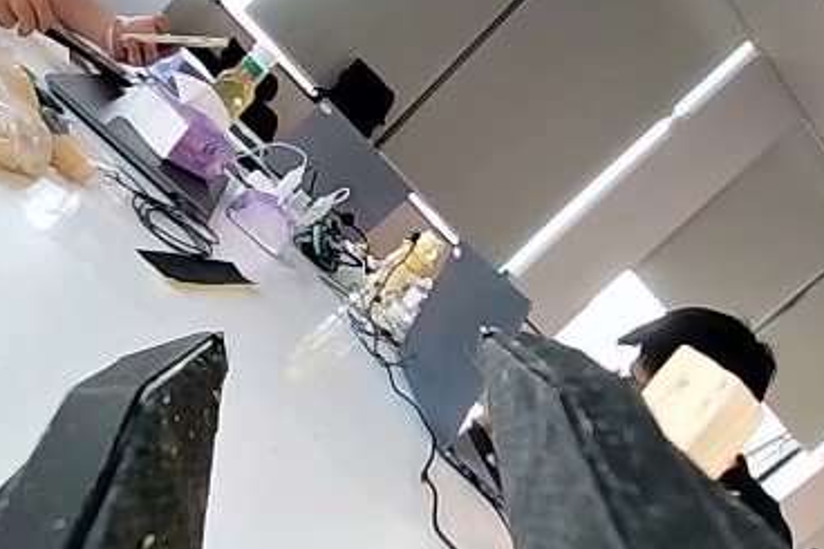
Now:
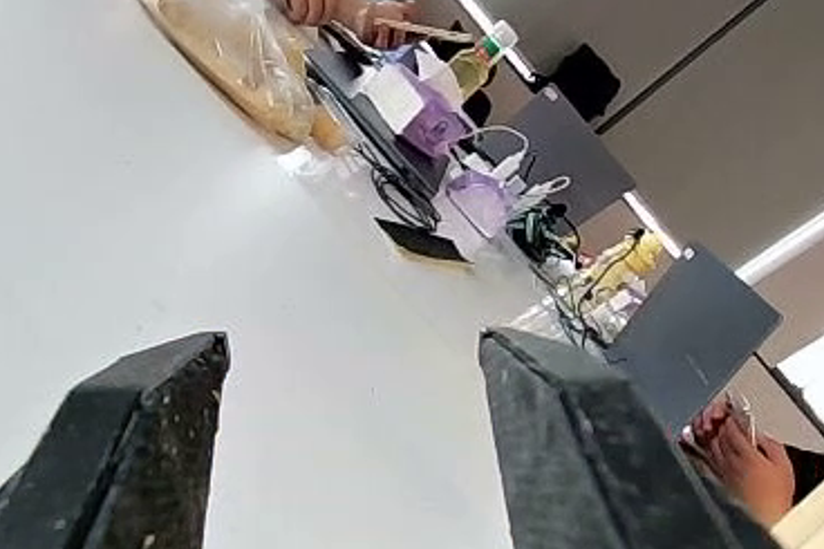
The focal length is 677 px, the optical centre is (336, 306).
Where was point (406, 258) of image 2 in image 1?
[176, 288]
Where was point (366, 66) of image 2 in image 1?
[125, 87]
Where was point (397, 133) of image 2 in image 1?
[163, 157]
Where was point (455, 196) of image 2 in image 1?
[236, 216]
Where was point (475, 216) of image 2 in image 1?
[259, 234]
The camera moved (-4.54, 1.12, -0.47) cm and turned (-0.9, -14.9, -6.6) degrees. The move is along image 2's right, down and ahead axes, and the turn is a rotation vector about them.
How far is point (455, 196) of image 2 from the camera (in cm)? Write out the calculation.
In image 1: (236, 216)
Lens distortion: small
Corrected for the turn = (236, 216) rotated by (0.9, 14.9, 6.6) degrees = (424, 205)
Parallax in x = 424 - 455 = -31 px
Pixels from centre = 424 - 336 = 88 px
Depth = (focal length * move right - pixels from centre * move ahead) / parallax = (677 * (-4.54) - 88 * (-0.47)) / (-31) = (-3073.58 - (-41.36)) / (-31) = -3032.22 / (-31) = 97.8 cm
